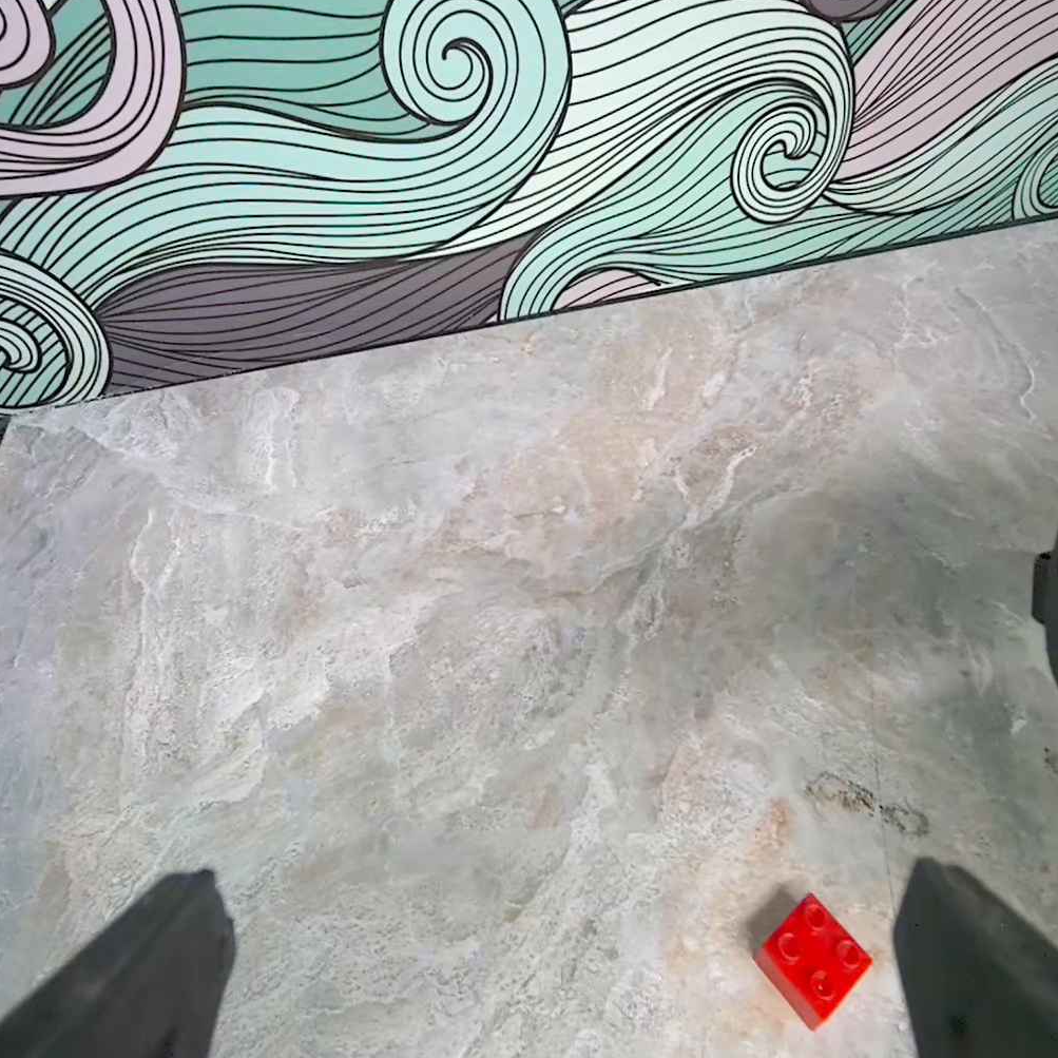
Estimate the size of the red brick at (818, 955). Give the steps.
Physical size ≈ 3.6 cm
Opposite edges: (780, 994), (845, 929)
Size in the image = √((845 − 780)² + (994 − 929)²) = 92 px
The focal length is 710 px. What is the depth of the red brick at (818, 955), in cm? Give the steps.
Distance from the camera = focal length × physical size / size in the image = 710 × 3.6 / 92 = 27.8 cm
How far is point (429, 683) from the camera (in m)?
0.395
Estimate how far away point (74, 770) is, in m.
0.369
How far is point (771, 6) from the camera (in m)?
0.558
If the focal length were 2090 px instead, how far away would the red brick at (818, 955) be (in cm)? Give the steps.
Distance from the camera = focal length × physical size / size in the image = 2090 × 3.6 / 92 = 81.8 cm
